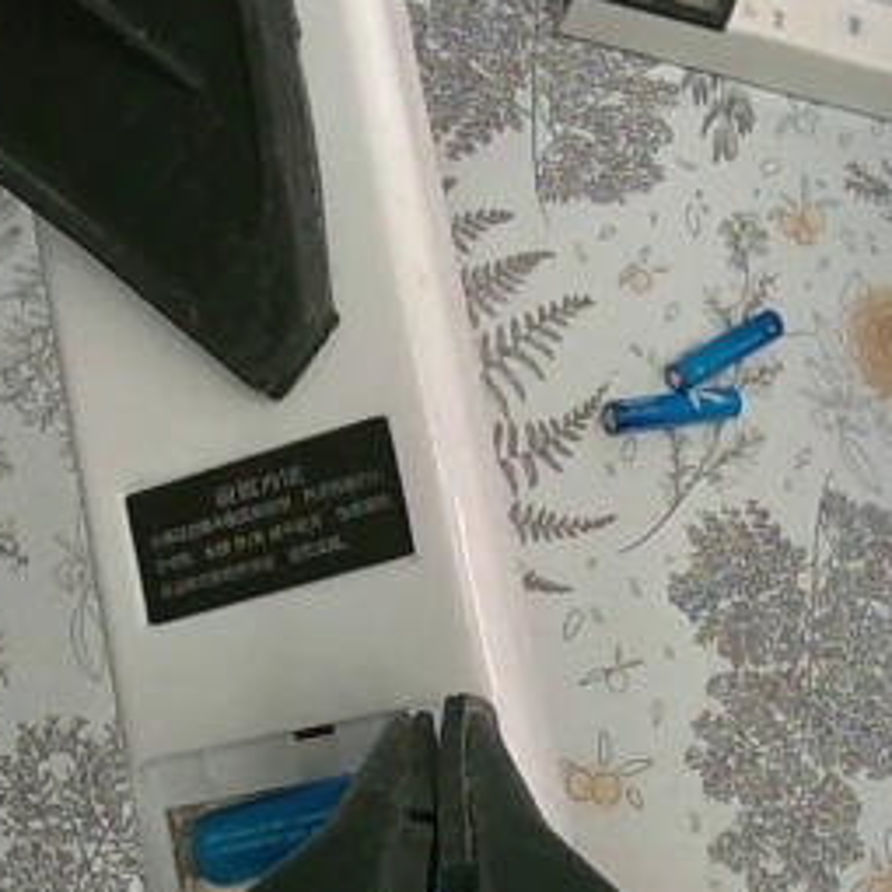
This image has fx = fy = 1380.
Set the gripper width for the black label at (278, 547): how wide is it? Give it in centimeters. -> 1.7 centimeters
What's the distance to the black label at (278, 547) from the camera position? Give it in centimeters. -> 16.2 centimeters
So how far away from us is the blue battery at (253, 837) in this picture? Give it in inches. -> 6.3 inches
